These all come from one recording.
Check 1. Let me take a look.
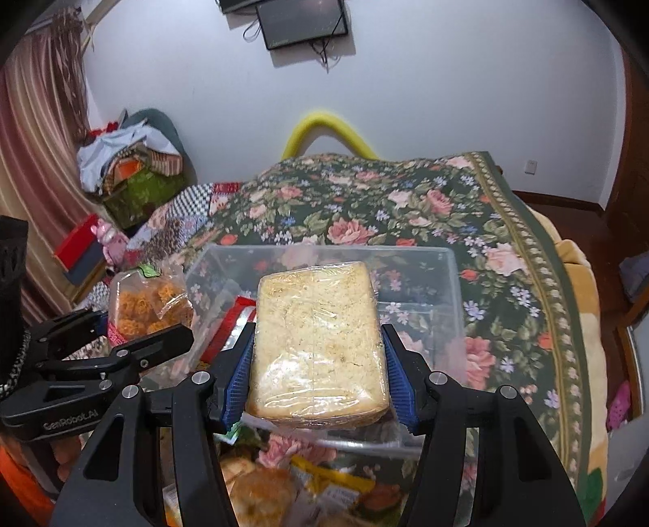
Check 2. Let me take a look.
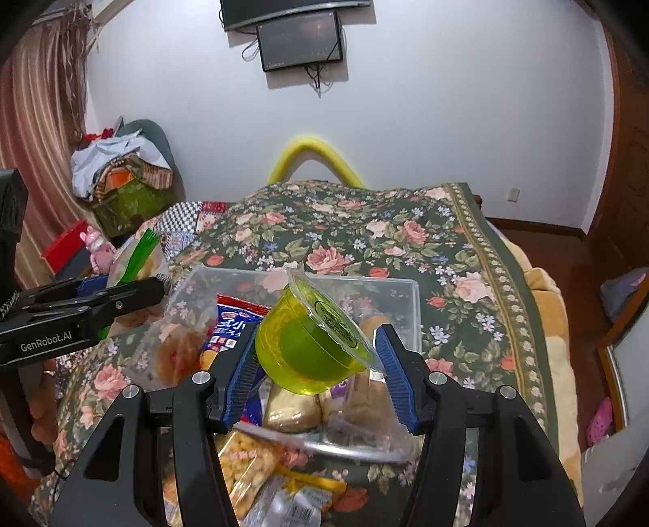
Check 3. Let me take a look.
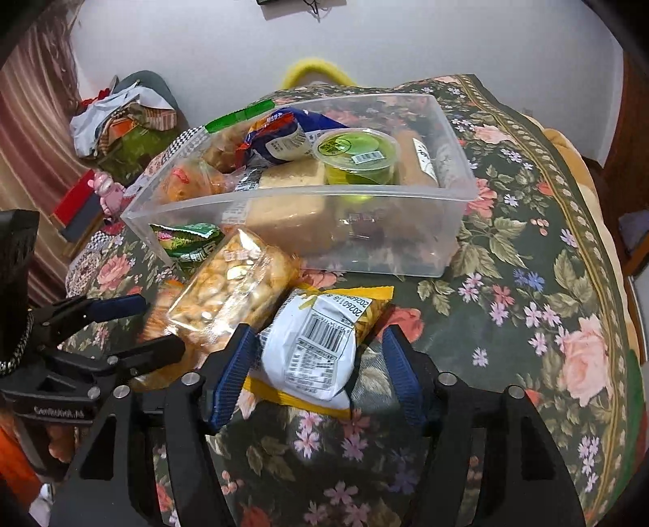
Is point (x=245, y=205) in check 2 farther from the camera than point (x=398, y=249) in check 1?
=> yes
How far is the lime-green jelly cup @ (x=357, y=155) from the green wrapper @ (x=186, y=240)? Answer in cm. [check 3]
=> 11.6
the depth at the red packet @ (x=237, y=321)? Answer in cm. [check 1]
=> 23.6
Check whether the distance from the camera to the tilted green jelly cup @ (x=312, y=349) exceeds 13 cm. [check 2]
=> no
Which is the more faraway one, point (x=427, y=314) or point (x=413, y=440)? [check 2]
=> point (x=427, y=314)
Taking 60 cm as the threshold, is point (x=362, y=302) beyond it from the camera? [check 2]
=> no
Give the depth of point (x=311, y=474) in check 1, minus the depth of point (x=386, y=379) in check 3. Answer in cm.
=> 2.2
